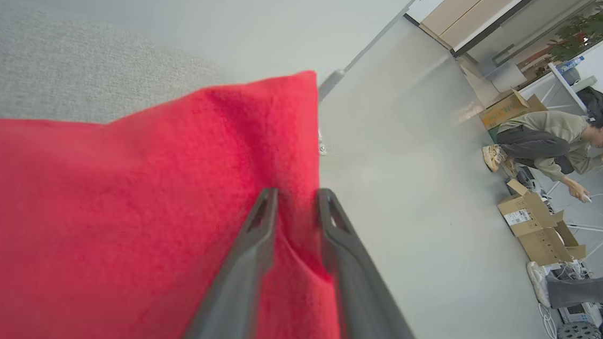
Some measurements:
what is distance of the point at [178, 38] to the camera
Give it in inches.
About 21.3 inches from the camera.

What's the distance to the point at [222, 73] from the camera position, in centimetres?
It's 33.5 centimetres away.

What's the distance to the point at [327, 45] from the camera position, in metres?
Its depth is about 0.694 metres.

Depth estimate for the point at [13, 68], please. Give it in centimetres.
It's roughly 17.4 centimetres from the lens.

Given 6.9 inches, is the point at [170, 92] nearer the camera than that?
No

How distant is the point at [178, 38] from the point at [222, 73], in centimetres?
roughly 30.2 centimetres

